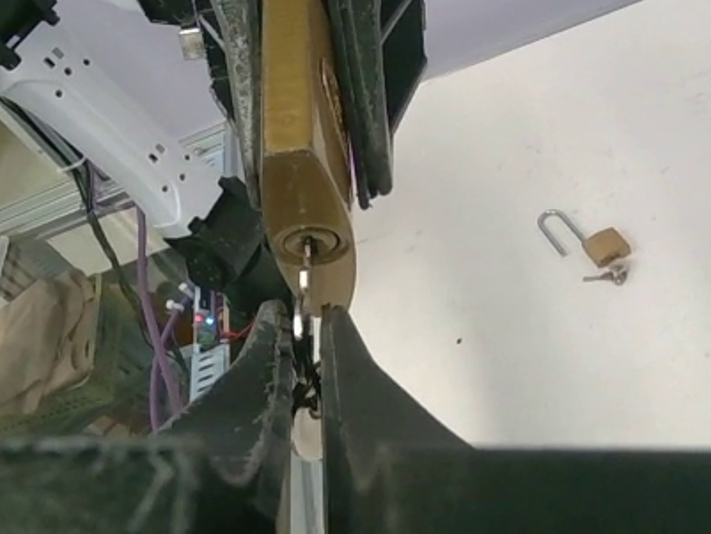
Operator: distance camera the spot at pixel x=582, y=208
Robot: 63.1 cm
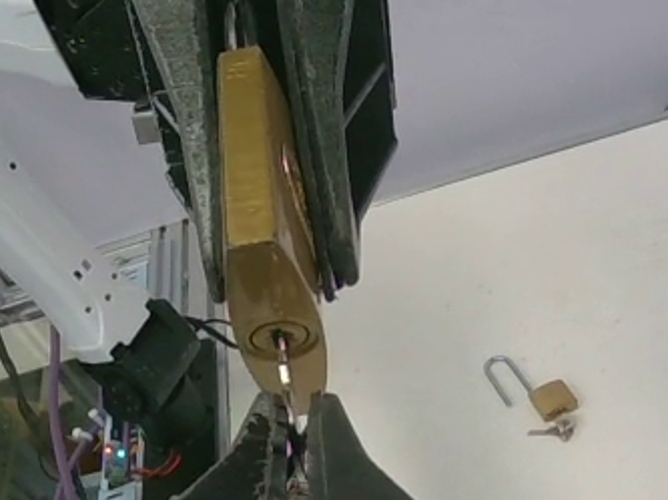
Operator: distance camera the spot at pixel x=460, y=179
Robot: 86.8 cm
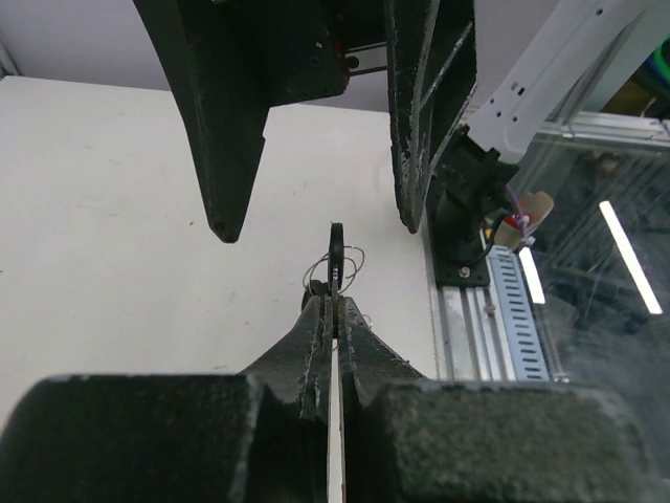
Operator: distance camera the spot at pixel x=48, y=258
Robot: 48.9 cm
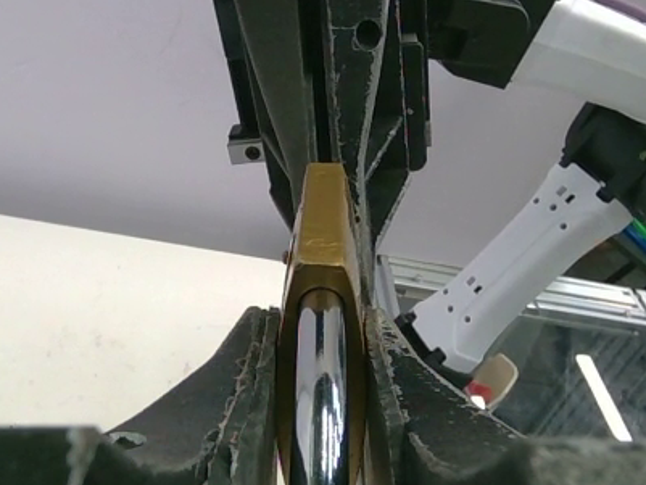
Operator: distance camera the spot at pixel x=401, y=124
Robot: 22.9 cm
